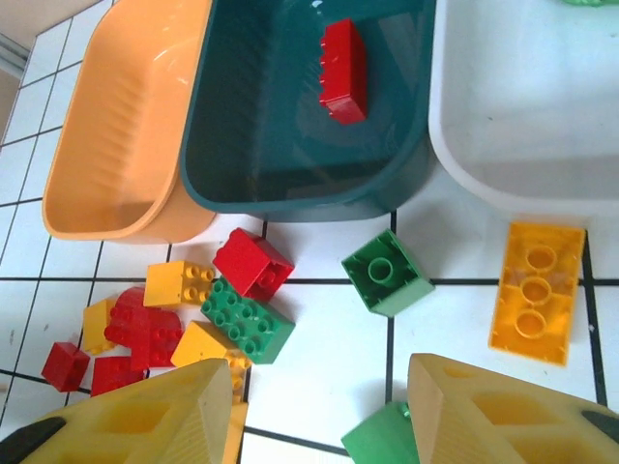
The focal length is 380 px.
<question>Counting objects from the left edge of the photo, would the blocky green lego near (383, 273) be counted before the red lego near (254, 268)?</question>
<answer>No.</answer>
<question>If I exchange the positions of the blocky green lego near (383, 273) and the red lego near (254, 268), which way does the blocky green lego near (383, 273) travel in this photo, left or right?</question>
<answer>Left.</answer>
